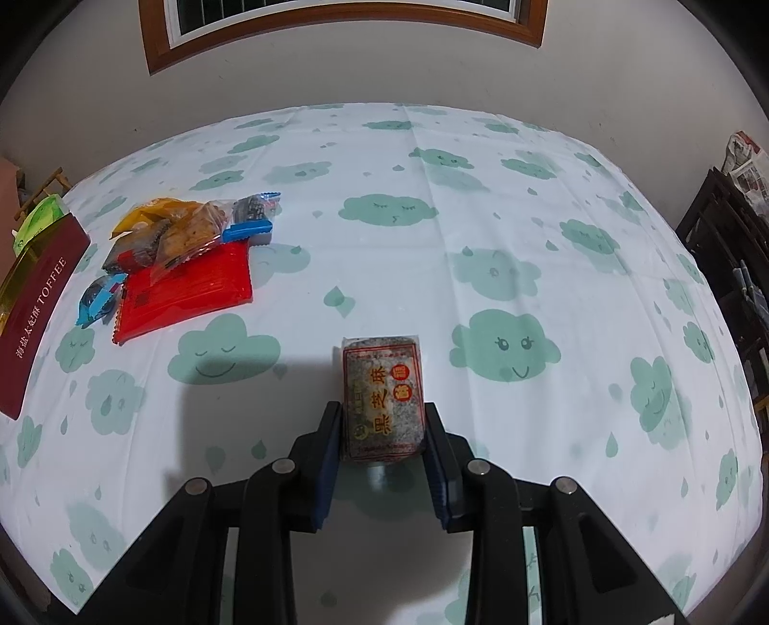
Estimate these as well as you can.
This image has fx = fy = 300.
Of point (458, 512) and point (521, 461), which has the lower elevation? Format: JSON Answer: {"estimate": "point (521, 461)"}
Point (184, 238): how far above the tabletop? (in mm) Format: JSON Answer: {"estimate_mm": 32}
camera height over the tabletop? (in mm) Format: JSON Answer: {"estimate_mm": 129}
